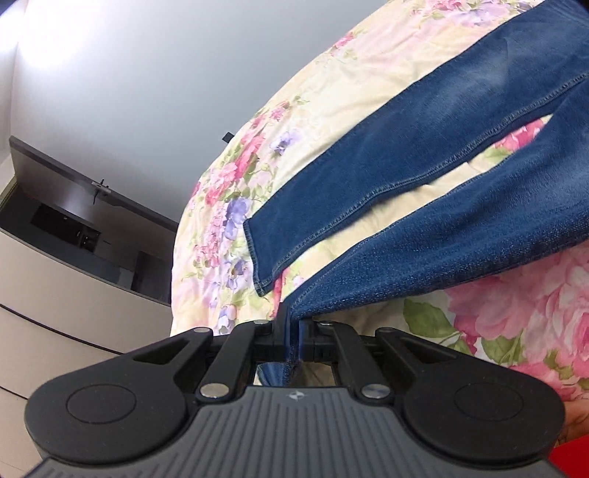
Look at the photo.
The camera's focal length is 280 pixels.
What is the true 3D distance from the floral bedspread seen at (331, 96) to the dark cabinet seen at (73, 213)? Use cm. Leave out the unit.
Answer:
267.6
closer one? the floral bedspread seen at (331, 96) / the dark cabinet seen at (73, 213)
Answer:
floral bedspread
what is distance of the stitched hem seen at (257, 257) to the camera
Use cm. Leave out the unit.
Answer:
47.6
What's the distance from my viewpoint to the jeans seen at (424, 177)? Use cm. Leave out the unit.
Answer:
29.8
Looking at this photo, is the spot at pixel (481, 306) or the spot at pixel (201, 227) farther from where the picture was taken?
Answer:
spot at pixel (201, 227)
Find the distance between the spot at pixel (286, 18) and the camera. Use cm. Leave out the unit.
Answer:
132.8
